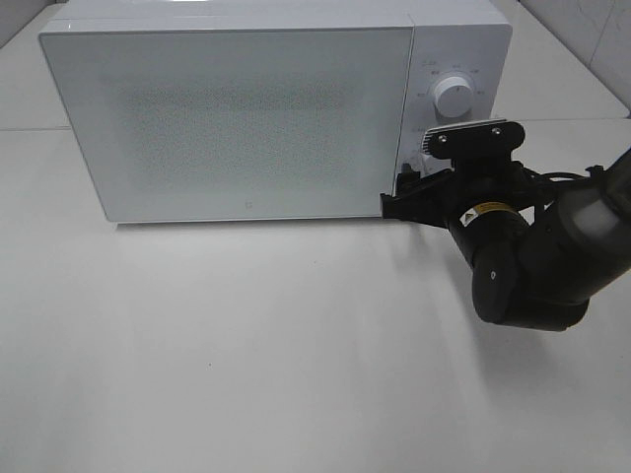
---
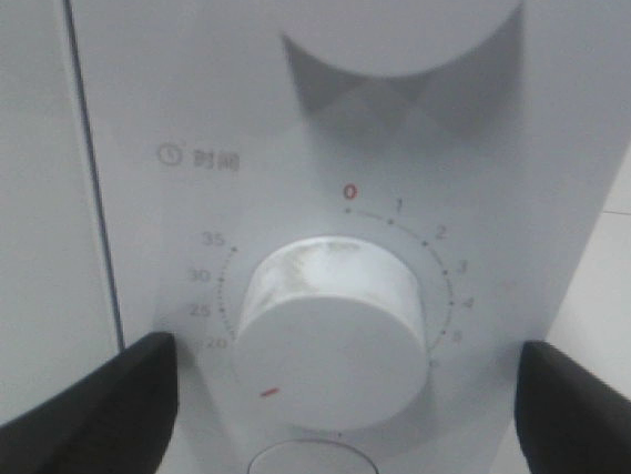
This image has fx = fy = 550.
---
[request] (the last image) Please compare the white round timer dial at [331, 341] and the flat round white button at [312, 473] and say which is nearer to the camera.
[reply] the white round timer dial
